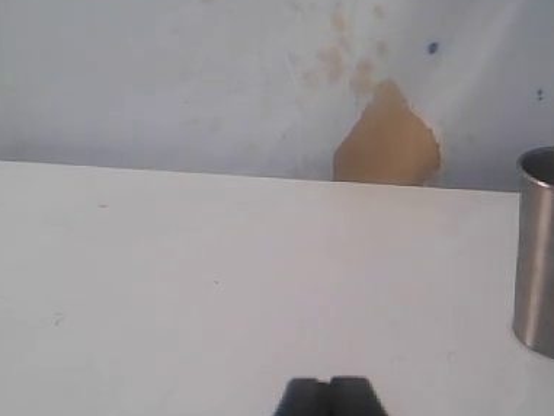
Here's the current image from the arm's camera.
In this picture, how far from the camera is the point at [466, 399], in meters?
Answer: 0.429m
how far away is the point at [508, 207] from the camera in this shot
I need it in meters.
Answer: 0.709m
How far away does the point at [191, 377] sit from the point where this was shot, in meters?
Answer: 0.451m
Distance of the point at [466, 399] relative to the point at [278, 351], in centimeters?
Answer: 12.6cm
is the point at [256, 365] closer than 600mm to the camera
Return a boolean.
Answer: true
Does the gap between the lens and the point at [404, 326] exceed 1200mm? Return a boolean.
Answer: false
